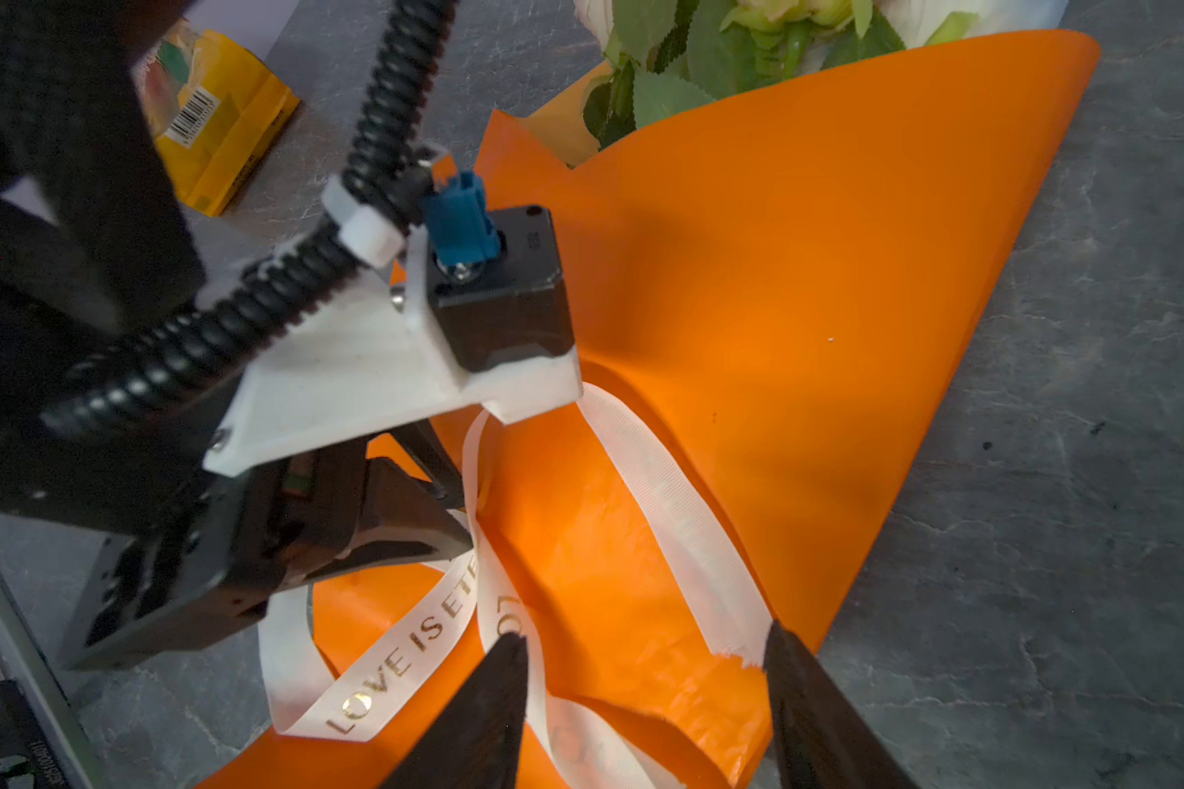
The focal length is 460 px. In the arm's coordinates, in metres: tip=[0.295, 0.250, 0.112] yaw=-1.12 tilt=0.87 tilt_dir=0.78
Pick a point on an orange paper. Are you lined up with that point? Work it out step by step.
Orange paper: at (786, 237)
Going straight down, the gripper lands at: (717, 622)
Error right in the image ≈ 0.038 m
Error up in the image ≈ 0.124 m
Image right, in the arm's axes = (cos(yaw), sin(yaw)) = (cos(-1.12), sin(-1.12)) = (0.436, -0.900)
Image up, in the arm's axes = (-sin(yaw), cos(yaw)) = (0.900, 0.436)
Move = error right · image right + error up · image up = 0.038 · (0.436, -0.900) + 0.124 · (0.900, 0.436) = (0.128, 0.020) m
Goal = tip + move = (0.295, 0.250) + (0.128, 0.020) = (0.423, 0.270) m
Distance to move = √(0.128² + 0.020²) = 0.130 m
Lined up (within 0.02 m)? 0.130 ≥ 0.02, so no
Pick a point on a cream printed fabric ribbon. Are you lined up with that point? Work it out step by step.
Cream printed fabric ribbon: at (349, 707)
Going straight down, the gripper lands at: (717, 622)
Error right in the image ≈ -0.145 m
Error up in the image ≈ -0.031 m
Image right, in the arm's axes = (cos(yaw), sin(yaw)) = (cos(-1.12), sin(-1.12)) = (0.436, -0.900)
Image up, in the arm's axes = (-sin(yaw), cos(yaw)) = (0.900, 0.436)
Move = error right · image right + error up · image up = -0.145 · (0.436, -0.900) + (-0.031) · (0.900, 0.436) = (-0.091, 0.117) m
Goal = tip + move = (0.295, 0.250) + (-0.091, 0.117) = (0.204, 0.367) m
Distance to move = √((-0.091)² + 0.117²) = 0.148 m
Lined up (within 0.02 m)? 0.148 ≥ 0.02, so no
